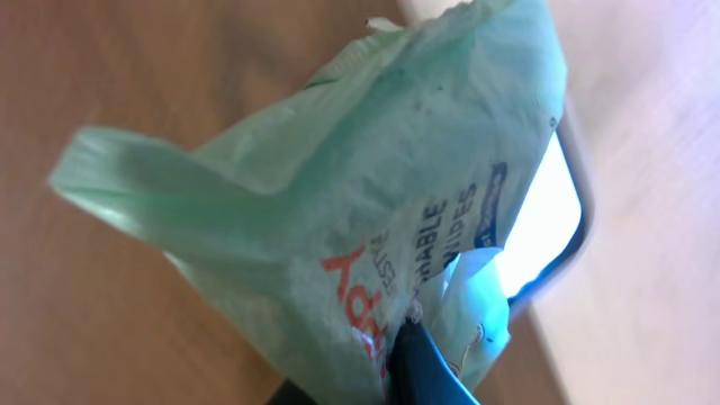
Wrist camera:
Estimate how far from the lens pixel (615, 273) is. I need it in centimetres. 19.5cm
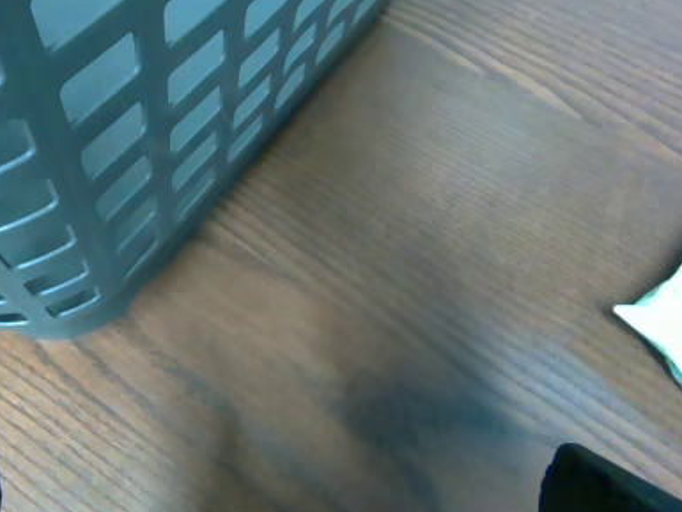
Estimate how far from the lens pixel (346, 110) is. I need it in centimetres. 32.0cm
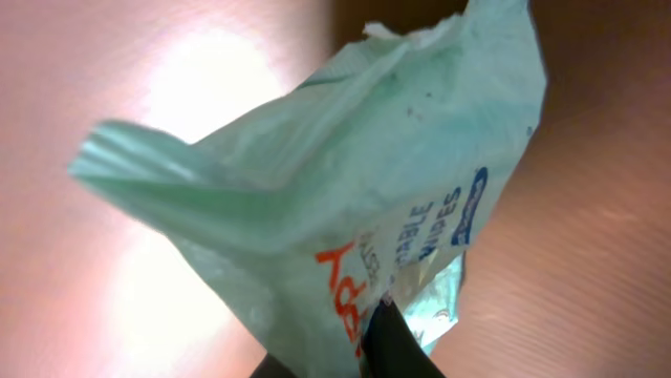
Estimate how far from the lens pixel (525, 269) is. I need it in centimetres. 13.2cm
